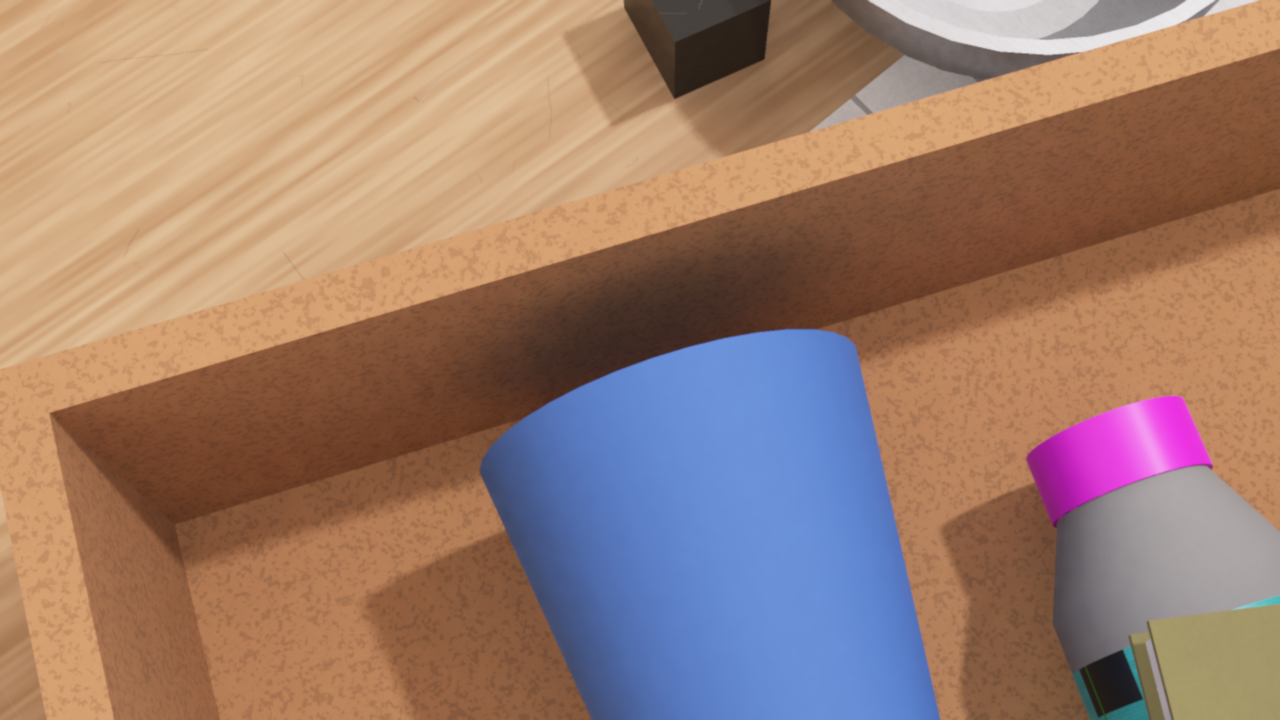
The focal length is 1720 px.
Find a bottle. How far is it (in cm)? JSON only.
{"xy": [1143, 541], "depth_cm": 29.0}
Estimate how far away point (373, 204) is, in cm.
36.0
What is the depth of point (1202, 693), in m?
0.251
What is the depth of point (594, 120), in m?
0.365
